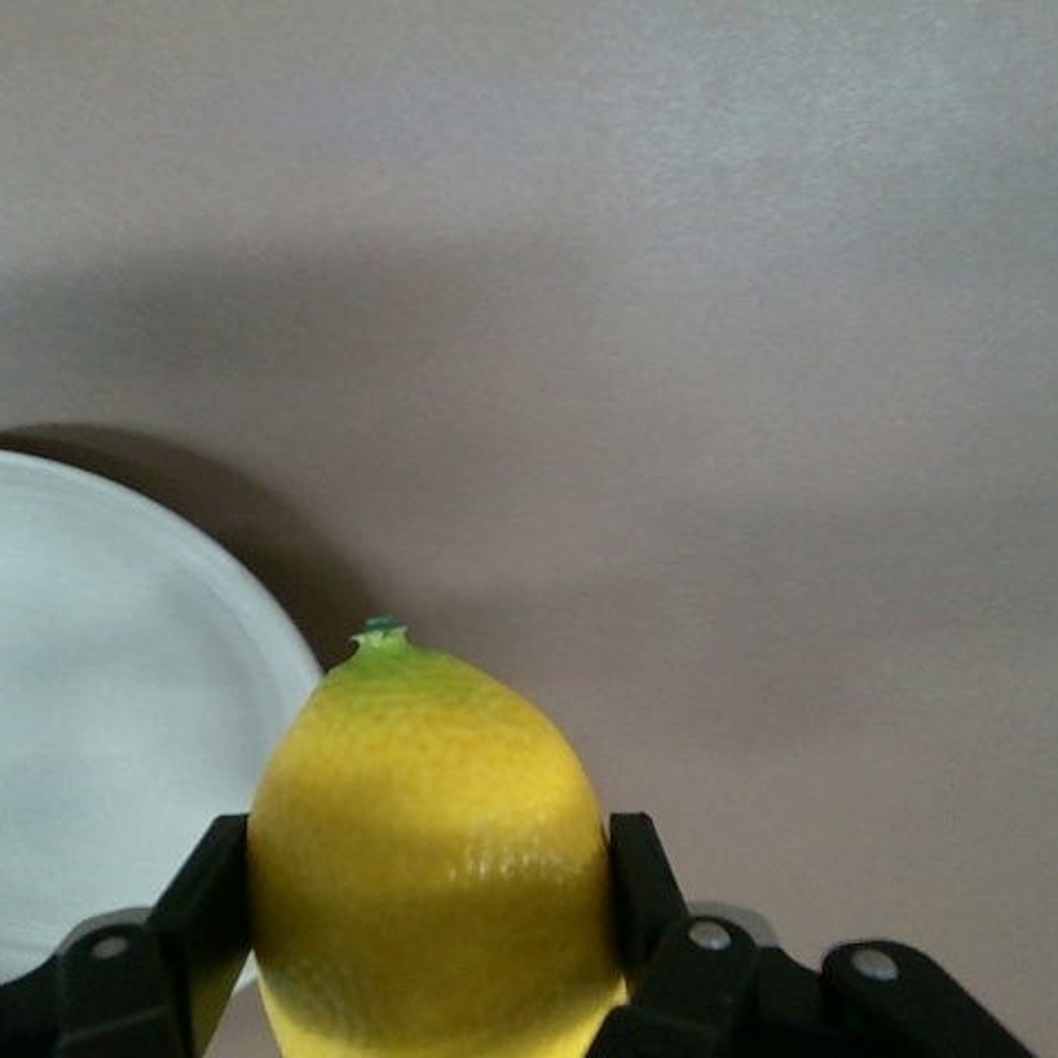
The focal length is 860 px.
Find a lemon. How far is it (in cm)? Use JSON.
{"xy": [433, 904], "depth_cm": 12.0}
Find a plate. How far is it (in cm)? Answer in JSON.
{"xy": [36, 677], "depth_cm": 25.7}
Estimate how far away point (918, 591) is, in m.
0.256
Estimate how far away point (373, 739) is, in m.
0.134
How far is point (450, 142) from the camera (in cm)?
21.5
